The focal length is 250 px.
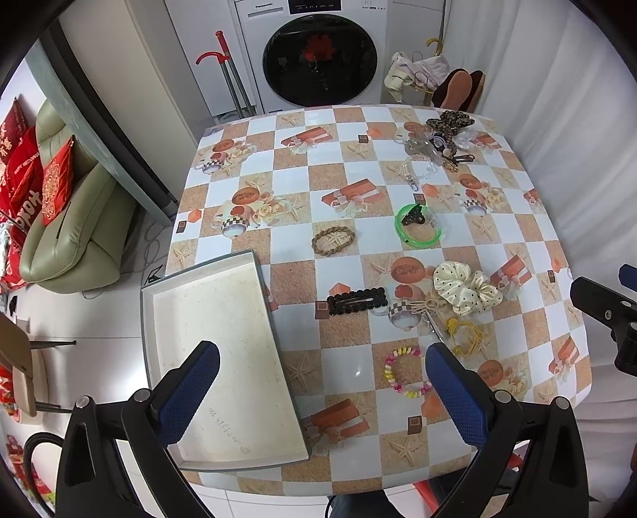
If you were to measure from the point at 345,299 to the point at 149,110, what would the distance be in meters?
0.942

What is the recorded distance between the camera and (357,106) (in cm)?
48.0

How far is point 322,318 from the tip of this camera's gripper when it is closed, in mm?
198

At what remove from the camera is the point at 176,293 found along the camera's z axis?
34.9 cm

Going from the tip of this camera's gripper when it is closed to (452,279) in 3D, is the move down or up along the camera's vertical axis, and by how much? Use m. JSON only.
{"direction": "up", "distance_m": 0.025}

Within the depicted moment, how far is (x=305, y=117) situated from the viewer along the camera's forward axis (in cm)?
47.5

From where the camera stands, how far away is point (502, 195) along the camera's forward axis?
38.2 cm

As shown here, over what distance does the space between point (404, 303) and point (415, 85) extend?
2.916 feet

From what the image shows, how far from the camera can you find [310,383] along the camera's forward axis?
296mm

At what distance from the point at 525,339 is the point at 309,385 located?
34.7cm

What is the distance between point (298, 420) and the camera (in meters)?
0.253

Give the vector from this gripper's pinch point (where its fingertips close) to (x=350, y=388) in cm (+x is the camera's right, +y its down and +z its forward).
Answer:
(3.8, 11.5, 15.9)

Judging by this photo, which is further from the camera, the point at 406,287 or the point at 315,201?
the point at 315,201

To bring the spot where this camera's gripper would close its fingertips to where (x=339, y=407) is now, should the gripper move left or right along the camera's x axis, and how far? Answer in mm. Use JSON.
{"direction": "right", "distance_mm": 24}

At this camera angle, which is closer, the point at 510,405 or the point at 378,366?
the point at 510,405

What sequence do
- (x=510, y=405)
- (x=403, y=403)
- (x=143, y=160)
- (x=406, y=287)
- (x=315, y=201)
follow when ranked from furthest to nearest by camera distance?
1. (x=143, y=160)
2. (x=315, y=201)
3. (x=406, y=287)
4. (x=403, y=403)
5. (x=510, y=405)

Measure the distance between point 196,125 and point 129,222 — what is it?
599mm

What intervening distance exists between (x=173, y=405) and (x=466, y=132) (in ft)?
2.096

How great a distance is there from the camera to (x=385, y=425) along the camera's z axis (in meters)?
0.267

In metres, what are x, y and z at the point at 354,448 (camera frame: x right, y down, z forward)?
(0.043, 0.229, 0.258)

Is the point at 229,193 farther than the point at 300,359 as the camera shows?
Yes

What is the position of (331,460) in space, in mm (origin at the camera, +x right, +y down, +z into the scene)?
(13, 247, 252)

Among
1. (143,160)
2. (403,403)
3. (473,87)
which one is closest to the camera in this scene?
(403,403)

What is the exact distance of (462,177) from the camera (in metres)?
0.400

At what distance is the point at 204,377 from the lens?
0.302 ft

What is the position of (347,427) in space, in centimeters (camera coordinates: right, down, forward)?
(3.4, 20.0, 27.1)

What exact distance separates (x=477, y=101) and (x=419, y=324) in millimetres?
939
